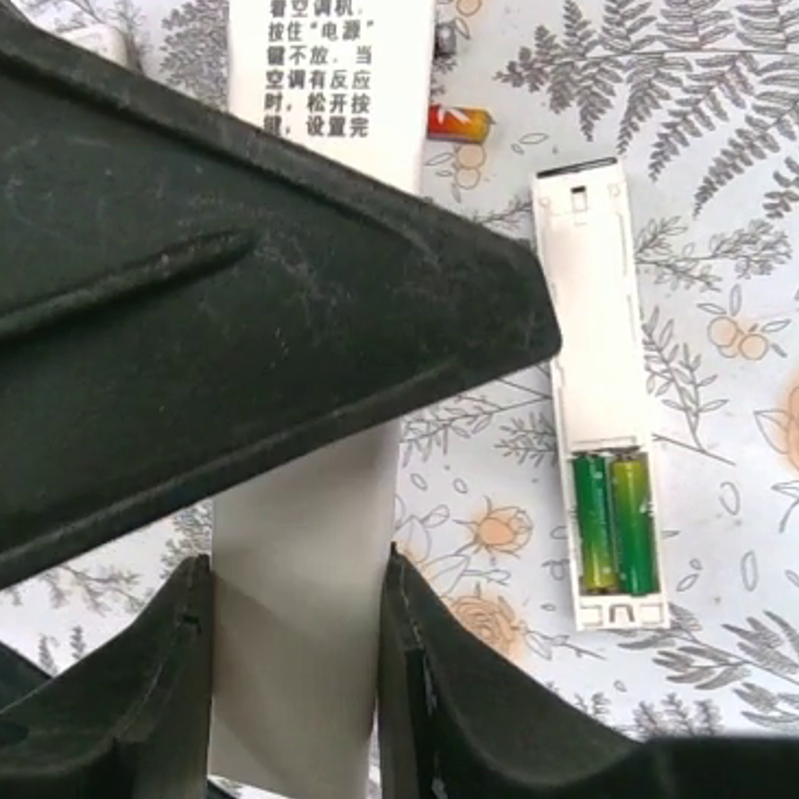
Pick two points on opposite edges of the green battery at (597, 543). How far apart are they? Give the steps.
Real size ≈ 4.5 cm
Opposite edges: (590, 454), (601, 593)
Apparent size = √((601 - 590)² + (593 - 454)²) = 139 px
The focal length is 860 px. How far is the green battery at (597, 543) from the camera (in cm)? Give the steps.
Depth = focal length · real size / apparent size = 860 · 4.5 / 139 = 27.8 cm
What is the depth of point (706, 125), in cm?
27.5
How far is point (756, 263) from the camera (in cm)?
27.3
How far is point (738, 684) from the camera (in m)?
0.285
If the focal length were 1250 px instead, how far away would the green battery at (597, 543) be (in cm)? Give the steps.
Depth = focal length · real size / apparent size = 1250 · 4.5 / 139 = 40.5 cm
